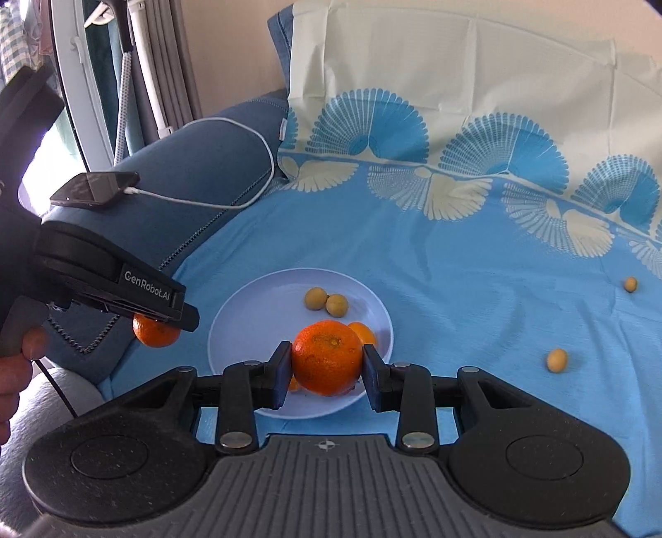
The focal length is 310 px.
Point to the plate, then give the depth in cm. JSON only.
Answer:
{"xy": [257, 314], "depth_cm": 36.2}

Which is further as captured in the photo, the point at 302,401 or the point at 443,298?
the point at 443,298

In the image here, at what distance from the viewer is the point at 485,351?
311 mm

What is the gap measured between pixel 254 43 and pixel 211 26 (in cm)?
19.0

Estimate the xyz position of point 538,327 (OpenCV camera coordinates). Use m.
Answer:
(0.264, 0.063, 0.322)

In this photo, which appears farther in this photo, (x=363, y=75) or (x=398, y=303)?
(x=363, y=75)

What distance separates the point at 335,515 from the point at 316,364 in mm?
83

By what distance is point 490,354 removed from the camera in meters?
0.307

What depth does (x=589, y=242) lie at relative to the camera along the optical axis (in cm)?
42.5

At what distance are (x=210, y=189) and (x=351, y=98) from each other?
348mm

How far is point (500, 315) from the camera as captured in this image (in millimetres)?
344

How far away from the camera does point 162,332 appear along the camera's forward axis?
19.5 cm

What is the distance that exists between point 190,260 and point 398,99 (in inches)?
19.67

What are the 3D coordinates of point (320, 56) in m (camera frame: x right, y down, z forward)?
(-0.018, -0.467, 0.535)

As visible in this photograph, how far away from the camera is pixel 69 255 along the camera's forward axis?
0.316ft

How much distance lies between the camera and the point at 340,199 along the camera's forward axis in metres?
0.564

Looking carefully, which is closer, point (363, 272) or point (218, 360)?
point (218, 360)

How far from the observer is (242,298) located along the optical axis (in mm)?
368
